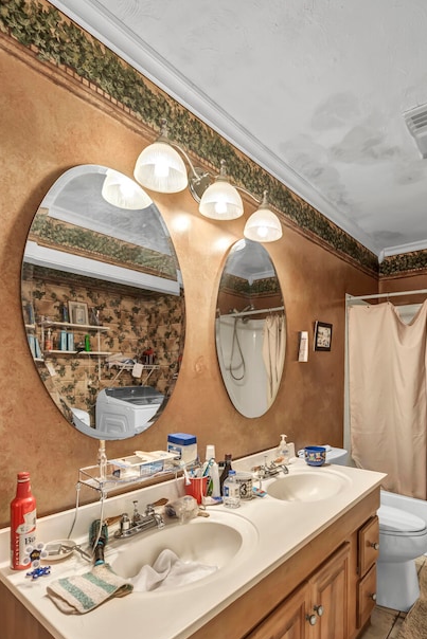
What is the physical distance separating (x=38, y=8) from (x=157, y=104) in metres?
0.43

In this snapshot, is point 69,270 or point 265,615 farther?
point 69,270

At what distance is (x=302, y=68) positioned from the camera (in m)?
1.53

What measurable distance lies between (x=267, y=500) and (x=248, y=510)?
0.42 ft

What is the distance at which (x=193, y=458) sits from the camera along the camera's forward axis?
1.28 metres

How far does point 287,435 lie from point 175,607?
4.90ft

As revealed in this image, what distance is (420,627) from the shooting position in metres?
1.52

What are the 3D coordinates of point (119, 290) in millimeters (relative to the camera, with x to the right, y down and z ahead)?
(-321, -80, 1332)

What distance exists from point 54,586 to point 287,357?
5.43ft

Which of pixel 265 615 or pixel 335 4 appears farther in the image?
pixel 335 4

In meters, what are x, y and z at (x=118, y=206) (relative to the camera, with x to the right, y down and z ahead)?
(-0.32, -0.36, 1.37)

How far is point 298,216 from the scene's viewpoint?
7.64 feet

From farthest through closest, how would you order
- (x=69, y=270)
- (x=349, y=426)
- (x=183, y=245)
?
1. (x=349, y=426)
2. (x=183, y=245)
3. (x=69, y=270)

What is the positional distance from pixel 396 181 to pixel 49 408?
2.24 m

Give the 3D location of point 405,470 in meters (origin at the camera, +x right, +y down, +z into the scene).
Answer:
(1.47, 1.17, 2.56)

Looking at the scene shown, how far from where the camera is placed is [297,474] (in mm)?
1676

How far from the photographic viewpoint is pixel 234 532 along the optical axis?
3.48 feet

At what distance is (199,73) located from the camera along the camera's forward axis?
1.57m

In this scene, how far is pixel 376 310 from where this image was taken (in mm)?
2861

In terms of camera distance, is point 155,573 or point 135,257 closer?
point 155,573

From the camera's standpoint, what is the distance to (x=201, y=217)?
5.54 feet

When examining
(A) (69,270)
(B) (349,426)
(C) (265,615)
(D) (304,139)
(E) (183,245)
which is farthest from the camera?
(B) (349,426)

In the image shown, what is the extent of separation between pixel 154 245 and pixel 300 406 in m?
1.37
